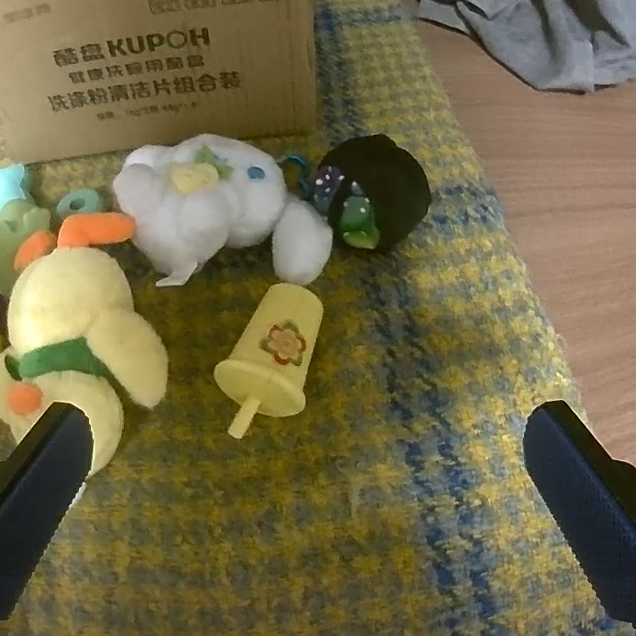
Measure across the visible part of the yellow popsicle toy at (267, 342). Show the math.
Real size ≈ 6.5 cm
Endpoints: (254, 416), (279, 284)
Size in the image = sqrt((279 - 254)^2 + (416 - 284)^2) = 134 px
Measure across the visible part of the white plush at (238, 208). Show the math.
Real size ≈ 10.1 cm
Endpoints: (122, 210), (312, 208)
Size in the image = sqrt((312 - 122)^2 + (210 - 208)^2) = 190 px
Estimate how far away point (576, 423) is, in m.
0.09
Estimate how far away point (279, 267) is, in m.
0.28
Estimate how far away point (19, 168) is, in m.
0.33
